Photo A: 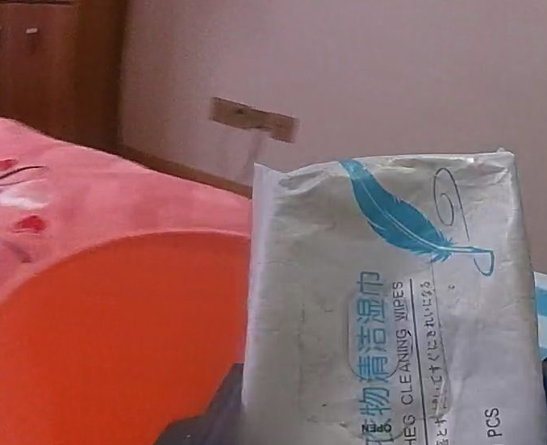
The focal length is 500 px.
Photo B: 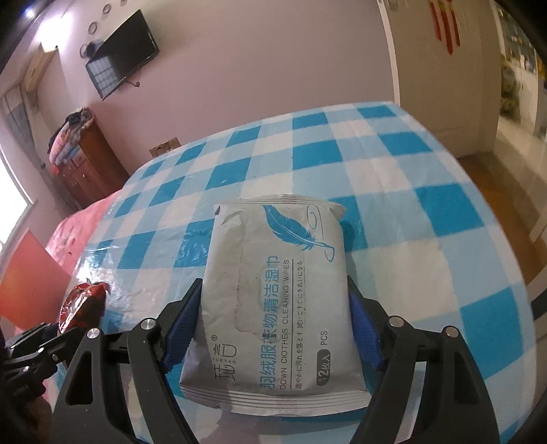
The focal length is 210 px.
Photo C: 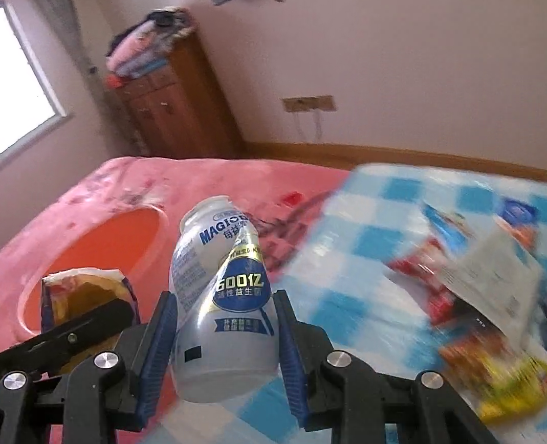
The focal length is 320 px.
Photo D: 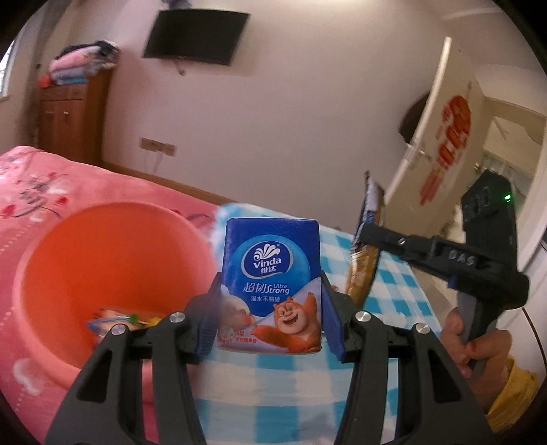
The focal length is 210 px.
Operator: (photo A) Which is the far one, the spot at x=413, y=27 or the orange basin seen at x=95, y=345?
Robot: the spot at x=413, y=27
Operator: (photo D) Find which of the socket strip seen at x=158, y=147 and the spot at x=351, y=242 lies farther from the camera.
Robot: the socket strip seen at x=158, y=147
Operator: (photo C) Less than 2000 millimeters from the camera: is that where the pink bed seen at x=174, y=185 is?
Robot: yes
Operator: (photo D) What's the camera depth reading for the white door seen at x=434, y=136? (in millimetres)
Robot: roughly 920 millimeters
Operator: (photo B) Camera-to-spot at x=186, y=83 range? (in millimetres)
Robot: roughly 1068 millimeters
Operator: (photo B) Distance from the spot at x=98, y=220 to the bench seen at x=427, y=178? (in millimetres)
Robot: roughly 944 millimeters
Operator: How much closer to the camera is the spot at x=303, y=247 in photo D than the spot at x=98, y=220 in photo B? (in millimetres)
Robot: 495 millimeters
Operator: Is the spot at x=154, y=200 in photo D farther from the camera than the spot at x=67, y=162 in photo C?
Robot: no
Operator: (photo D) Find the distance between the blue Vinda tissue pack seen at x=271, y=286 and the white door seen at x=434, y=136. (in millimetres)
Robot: roughly 1426 millimeters
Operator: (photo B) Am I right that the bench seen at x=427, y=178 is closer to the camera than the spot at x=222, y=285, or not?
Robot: no
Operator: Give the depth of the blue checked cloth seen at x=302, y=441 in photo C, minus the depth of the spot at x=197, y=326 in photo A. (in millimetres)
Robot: -73 millimeters
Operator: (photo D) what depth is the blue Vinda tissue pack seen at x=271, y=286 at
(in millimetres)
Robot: roughly 98 millimeters
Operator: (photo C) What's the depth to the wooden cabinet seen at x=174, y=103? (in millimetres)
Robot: roughly 1900 millimeters
